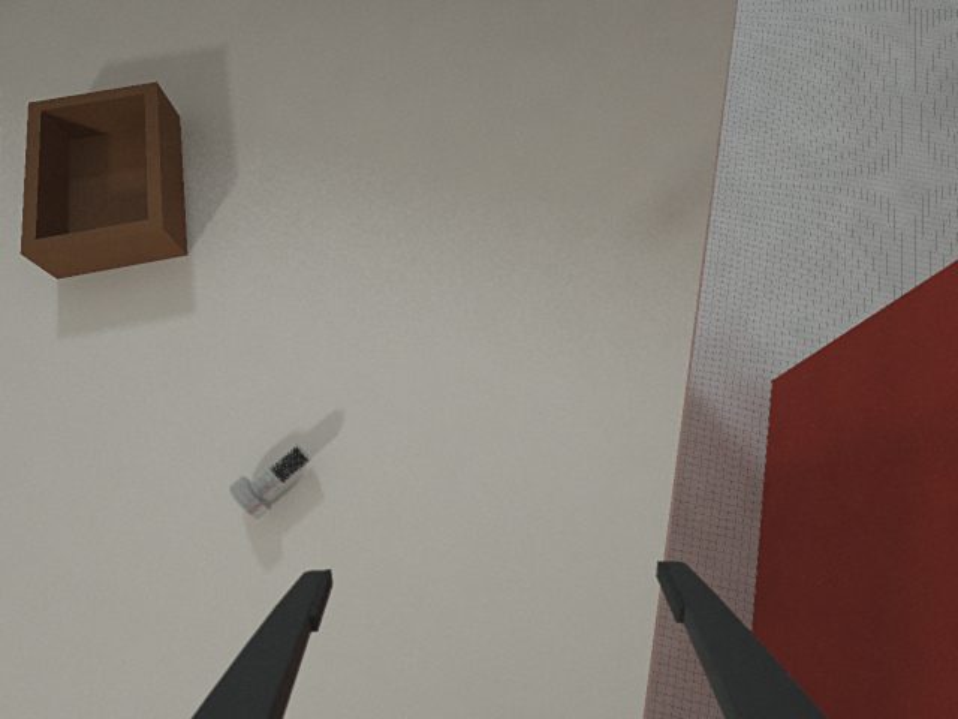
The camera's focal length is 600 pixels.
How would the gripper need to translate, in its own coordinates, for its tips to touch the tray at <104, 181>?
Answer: Left 20.3 cm, up 9.4 cm, forward 20.0 cm.
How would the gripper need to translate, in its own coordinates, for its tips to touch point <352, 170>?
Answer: Left 7.1 cm, up 10.0 cm, forward 20.6 cm.
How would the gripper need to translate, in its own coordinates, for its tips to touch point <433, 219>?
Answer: Left 2.6 cm, up 7.6 cm, forward 18.6 cm.
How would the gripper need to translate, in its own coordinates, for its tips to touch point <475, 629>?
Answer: Left 0.5 cm, down 7.9 cm, forward 6.3 cm.
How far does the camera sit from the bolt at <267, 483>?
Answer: 25.5 cm.
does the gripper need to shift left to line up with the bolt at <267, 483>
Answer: Yes.
